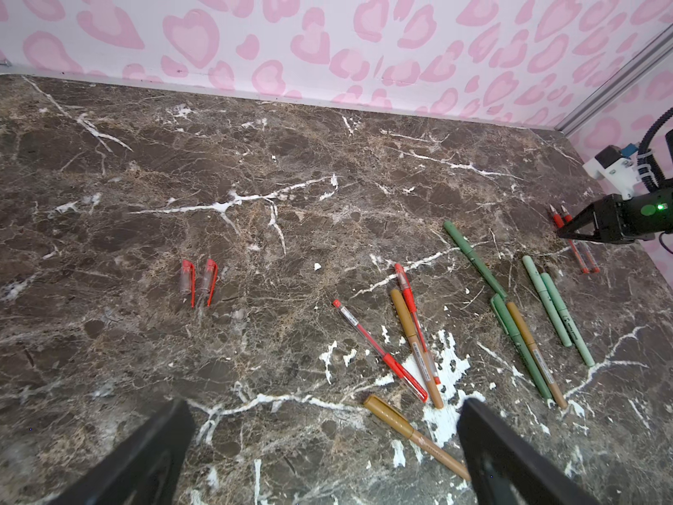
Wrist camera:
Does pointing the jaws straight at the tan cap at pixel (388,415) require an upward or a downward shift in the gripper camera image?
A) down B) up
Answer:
A
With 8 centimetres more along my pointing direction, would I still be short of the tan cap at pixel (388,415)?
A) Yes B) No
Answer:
A
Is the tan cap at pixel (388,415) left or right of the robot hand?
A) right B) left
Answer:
A
